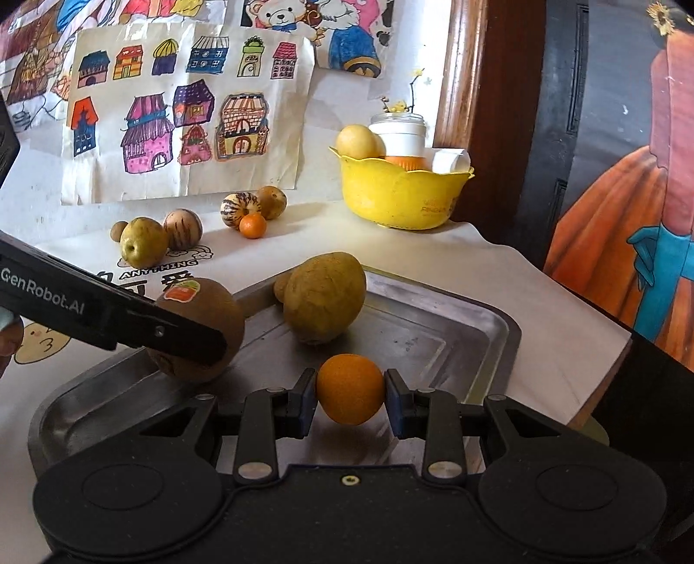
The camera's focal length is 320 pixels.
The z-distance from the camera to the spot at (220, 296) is 0.17 metres.
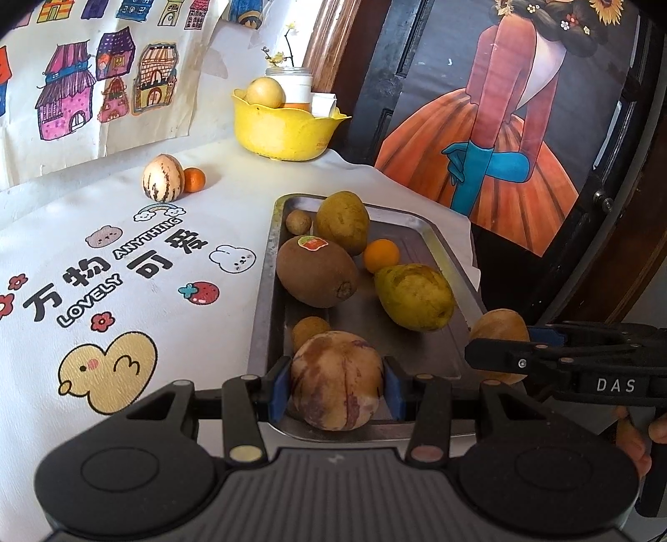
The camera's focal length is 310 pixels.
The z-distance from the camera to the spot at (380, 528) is 0.04 metres.
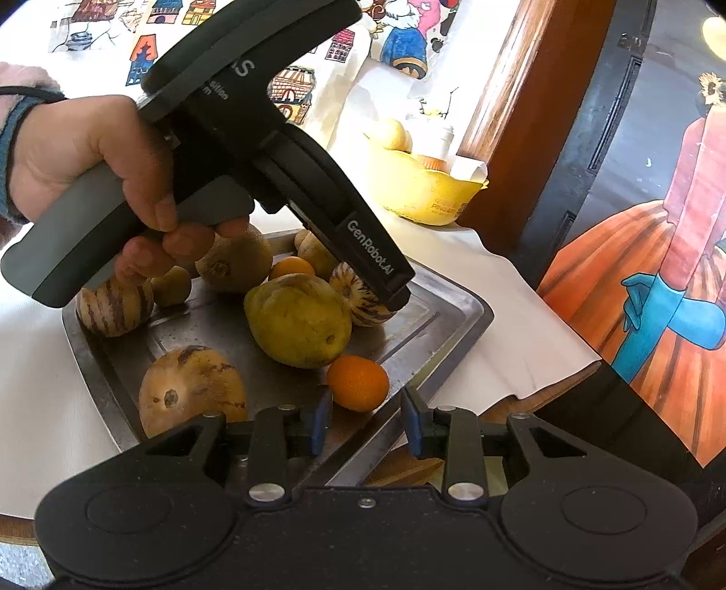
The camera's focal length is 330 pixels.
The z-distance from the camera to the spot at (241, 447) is 0.09 metres.
